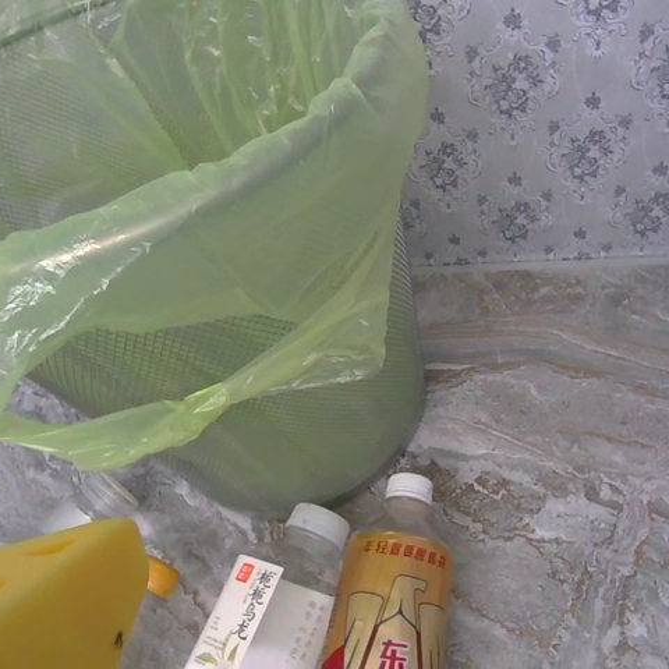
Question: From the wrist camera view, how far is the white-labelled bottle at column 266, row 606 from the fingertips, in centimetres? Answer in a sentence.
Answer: The white-labelled bottle at column 266, row 606 lies roughly 26.3 centimetres from the fingertips.

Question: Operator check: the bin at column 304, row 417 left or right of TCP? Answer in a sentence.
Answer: Horizontally, the bin at column 304, row 417 is offset from the gripper to the left.

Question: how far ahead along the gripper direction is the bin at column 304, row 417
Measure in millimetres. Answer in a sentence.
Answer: The approach depth from the fingertips to the bin at column 304, row 417 is about 175 millimetres.

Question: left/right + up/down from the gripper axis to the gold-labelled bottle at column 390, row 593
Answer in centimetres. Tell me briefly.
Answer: Shift 0.7 centimetres to the left and 17.7 centimetres down.

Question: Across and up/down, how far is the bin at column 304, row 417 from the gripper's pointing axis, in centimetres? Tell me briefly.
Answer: Go 5.3 centimetres to the left and 9.2 centimetres down.

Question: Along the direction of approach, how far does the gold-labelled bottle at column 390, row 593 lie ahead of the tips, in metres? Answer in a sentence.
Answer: The along-axis distance from the fingertips to the gold-labelled bottle at column 390, row 593 works out to 0.135 metres.

